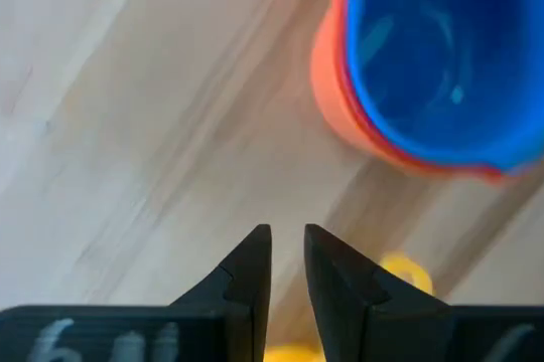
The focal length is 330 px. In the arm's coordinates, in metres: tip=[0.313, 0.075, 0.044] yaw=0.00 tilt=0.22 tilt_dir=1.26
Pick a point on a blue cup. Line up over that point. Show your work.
Blue cup: at (463, 64)
Where the gripper would land: (274, 206)
Error right in the picture ≈ 0.083 m
Error up in the picture ≈ 0.066 m
Picture right, in the arm's axes = (cos(yaw), sin(yaw)) = (cos(0.00), sin(0.00)) = (1.000, 0.000)
Picture up, in the arm's axes = (-sin(yaw), cos(yaw)) = (0.000, 1.000)
Move = error right × picture right + error up × picture up = 0.083 × (1.000, 0.000) + 0.066 × (0.000, 1.000) = (0.083, 0.066) m
Goal = tip + move = (0.313, 0.075) + (0.083, 0.066) = (0.396, 0.141) m
Distance to move = √(0.083² + 0.066²) = 0.106 m
Lined up already (within 0.02 m)? 0.106 ≥ 0.02, so no
